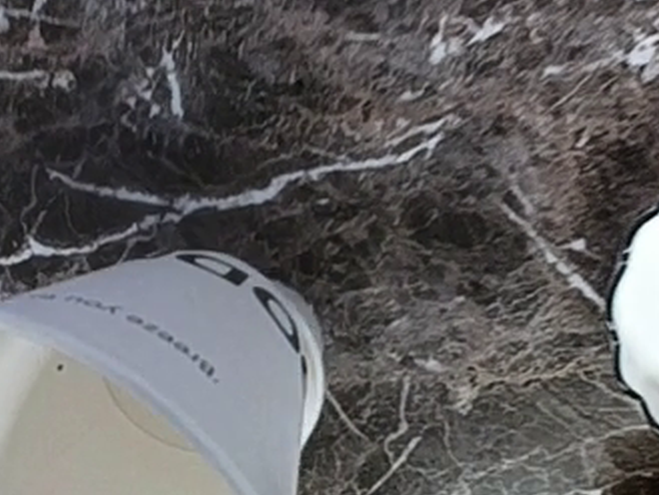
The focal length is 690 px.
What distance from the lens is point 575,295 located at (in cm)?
35.2

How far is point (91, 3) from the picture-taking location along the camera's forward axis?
1.244 ft

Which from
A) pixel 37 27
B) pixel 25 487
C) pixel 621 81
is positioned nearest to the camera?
pixel 25 487

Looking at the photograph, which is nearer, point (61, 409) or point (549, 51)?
point (61, 409)

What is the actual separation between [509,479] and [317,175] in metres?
0.198

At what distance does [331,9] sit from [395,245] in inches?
5.26

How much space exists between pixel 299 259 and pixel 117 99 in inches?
5.55

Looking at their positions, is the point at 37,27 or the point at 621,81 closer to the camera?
the point at 621,81

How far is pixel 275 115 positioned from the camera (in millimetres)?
368

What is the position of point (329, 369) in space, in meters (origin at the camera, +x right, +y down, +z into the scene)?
(0.000, 0.065, 0.365)

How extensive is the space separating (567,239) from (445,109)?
9.5 centimetres

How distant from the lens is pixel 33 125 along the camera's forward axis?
1.264 ft

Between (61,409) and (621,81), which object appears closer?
(61,409)

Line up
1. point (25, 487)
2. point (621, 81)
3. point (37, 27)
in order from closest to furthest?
point (25, 487), point (621, 81), point (37, 27)

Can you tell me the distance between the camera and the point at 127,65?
37.7 cm

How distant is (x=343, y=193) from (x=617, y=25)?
18.0 cm

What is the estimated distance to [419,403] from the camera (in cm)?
36.2

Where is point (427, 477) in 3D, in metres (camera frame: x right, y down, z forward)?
(0.055, 0.126, 0.362)

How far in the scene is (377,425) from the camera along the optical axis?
1.198 ft

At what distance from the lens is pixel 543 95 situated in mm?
351

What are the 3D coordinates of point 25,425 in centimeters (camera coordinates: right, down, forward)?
(-7.1, 4.3, 14.8)

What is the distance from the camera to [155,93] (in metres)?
0.376

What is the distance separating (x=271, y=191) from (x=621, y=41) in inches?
8.33
